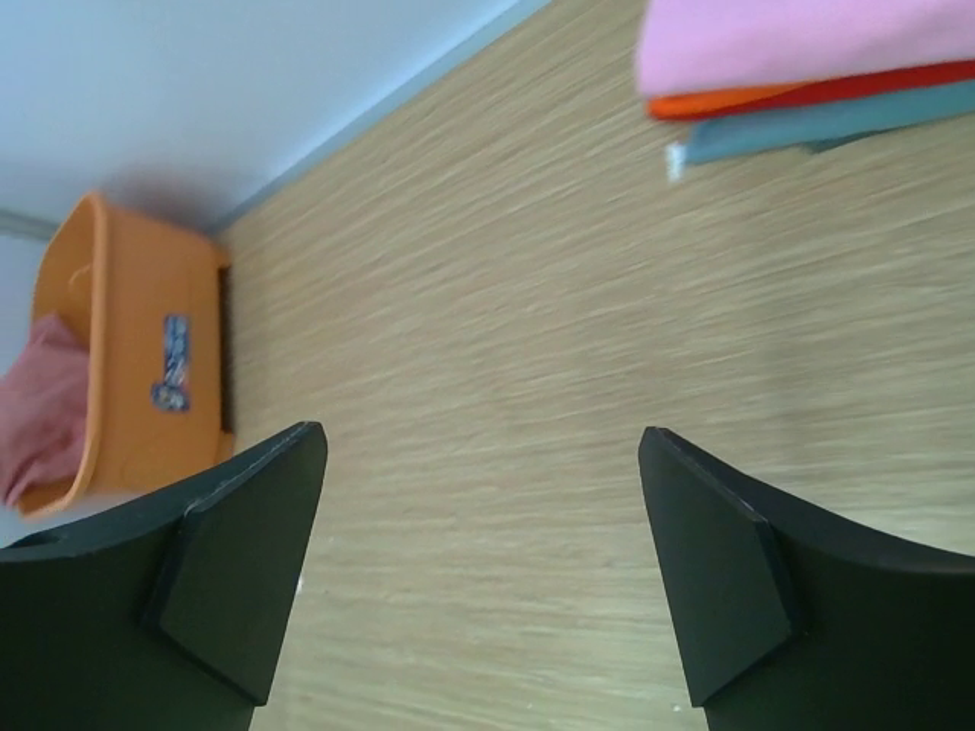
To line the gripper up with the small white scrap at (675, 151), it needs to move 12.9 centimeters right.
To grasp the red garment at (850, 87), the jaws have to slide right.
The red garment at (850, 87) lies ahead of the gripper tips, along the gripper axis, by 21.9 centimeters.
The approach depth from the fingertips to the small white scrap at (675, 151) is about 29.3 centimeters.
